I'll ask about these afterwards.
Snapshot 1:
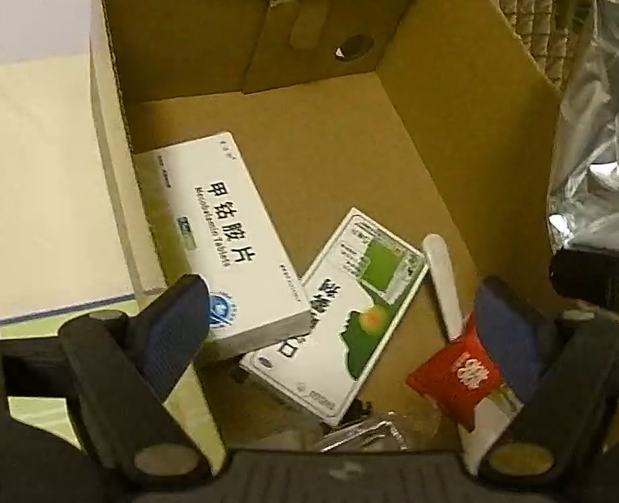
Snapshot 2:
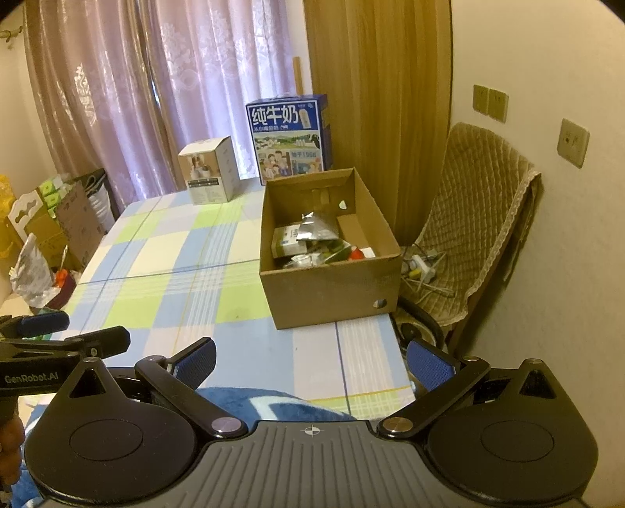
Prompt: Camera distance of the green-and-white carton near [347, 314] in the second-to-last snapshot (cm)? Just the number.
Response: 31.3

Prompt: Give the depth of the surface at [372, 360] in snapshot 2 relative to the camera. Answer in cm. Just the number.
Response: 44.4

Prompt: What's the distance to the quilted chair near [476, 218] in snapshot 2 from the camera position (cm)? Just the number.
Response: 76.1

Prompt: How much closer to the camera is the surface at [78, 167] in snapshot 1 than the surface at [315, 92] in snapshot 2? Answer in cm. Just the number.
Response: 44.4

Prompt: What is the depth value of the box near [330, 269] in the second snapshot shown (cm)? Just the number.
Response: 41.5

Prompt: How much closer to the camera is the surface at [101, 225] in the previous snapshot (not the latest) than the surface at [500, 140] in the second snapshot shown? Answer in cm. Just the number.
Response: 27.4

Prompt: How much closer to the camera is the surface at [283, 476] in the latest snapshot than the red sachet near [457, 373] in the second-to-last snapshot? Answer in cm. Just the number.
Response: 27.4

